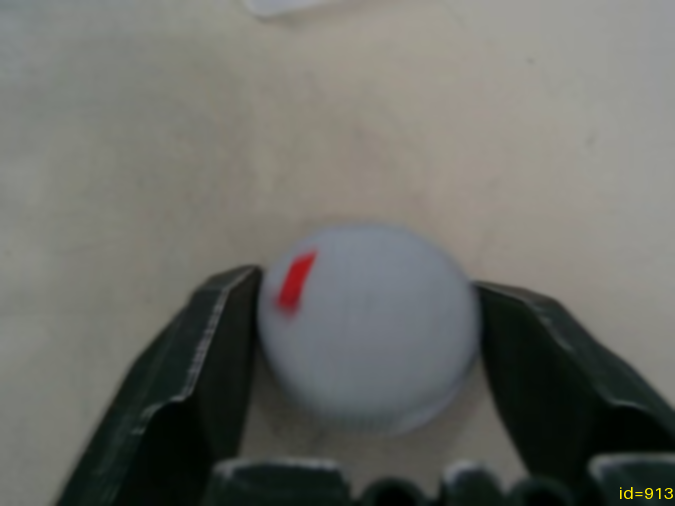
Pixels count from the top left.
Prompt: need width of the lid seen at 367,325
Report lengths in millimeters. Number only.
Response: 46

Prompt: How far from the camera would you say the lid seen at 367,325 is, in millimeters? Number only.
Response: 81

